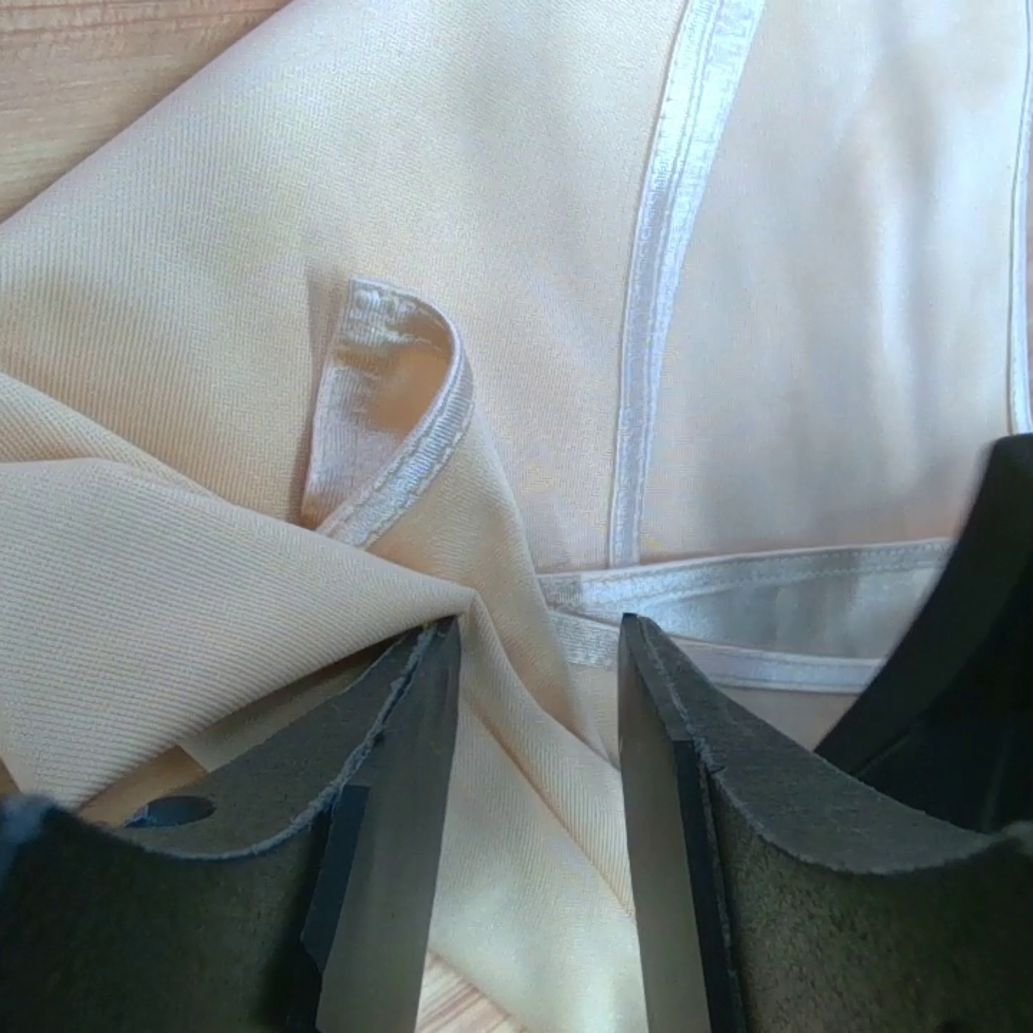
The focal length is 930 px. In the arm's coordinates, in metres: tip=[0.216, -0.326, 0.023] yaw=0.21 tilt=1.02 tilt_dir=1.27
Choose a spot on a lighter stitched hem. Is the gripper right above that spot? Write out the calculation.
Lighter stitched hem: pixel (700, 138)
Where the gripper would land: (485, 633)
Offset right in the picture ≈ 0.049 m
Offset up in the picture ≈ 0.095 m
Picture right, in the arm's axes = (cos(yaw), sin(yaw)) = (cos(0.21), sin(0.21)) = (0.978, 0.208)
Picture up, in the arm's axes = (-sin(yaw), cos(yaw)) = (-0.208, 0.978)
Move = offset right × picture right + offset up × picture up = 0.049 × (0.978, 0.208) + 0.095 × (-0.208, 0.978) = (0.028, 0.103) m
New position = tip + move = (0.216, -0.326) + (0.028, 0.103) = (0.244, -0.223) m
Length of the move = √(0.028² + 0.103²) = 0.107 m
Lined up (within 0.02 m)? 0.107 ≥ 0.02, so no
